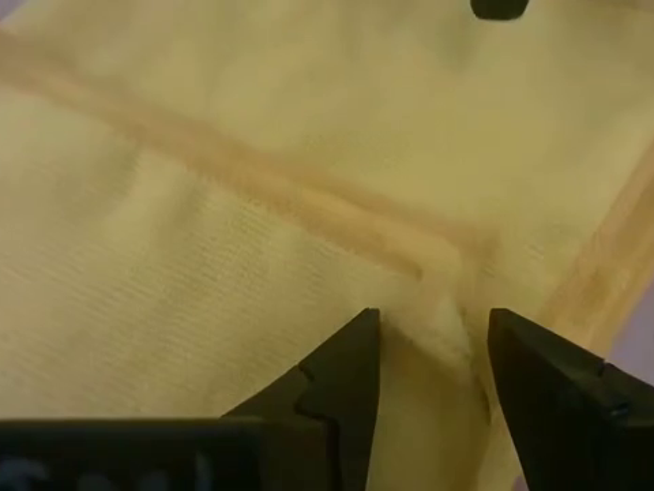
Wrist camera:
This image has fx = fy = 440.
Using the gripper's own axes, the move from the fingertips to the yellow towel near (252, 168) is 0.050 metres left, 0.033 metres up and 0.029 metres forward.
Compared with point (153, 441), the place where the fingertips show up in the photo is higher.
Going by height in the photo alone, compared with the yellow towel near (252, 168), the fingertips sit lower.
